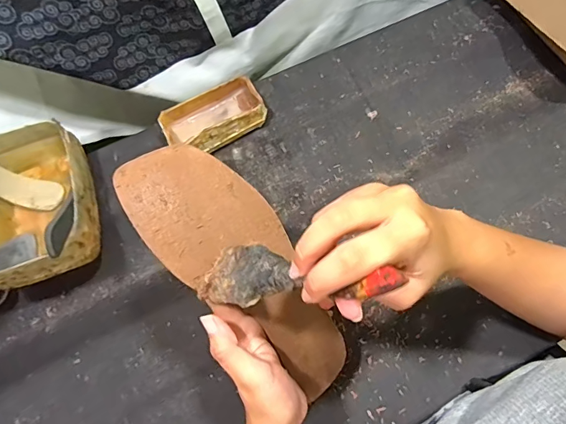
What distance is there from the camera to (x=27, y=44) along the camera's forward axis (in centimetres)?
58.7

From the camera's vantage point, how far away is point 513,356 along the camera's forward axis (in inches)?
15.83

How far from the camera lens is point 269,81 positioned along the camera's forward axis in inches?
23.16

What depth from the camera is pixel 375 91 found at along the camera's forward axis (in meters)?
0.546

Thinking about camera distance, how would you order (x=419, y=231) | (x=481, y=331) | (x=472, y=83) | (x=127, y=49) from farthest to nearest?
1. (x=127, y=49)
2. (x=472, y=83)
3. (x=481, y=331)
4. (x=419, y=231)

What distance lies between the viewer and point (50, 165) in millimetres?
588

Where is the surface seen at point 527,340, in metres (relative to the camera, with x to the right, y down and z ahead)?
(0.252, 0.132, 0.402)

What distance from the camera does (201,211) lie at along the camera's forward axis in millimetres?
321

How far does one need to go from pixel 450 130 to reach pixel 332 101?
0.169 m

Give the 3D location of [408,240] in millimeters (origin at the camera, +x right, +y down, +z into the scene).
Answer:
(67, 15, 211)

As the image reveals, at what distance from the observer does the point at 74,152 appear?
0.527 m

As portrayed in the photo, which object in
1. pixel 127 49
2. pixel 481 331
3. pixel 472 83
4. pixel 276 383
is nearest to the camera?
pixel 276 383

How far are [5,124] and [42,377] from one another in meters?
0.427

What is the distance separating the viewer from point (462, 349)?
1.365 feet

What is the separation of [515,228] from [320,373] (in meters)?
0.275

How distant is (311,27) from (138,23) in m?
0.321

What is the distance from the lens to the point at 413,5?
2.733 ft

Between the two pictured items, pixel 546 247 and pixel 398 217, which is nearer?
pixel 398 217

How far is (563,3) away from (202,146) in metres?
0.463

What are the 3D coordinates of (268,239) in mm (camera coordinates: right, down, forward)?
(-10, 21, 343)

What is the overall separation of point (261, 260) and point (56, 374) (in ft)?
1.157

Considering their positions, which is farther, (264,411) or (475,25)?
(475,25)

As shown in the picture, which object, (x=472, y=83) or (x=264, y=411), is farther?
(x=472, y=83)
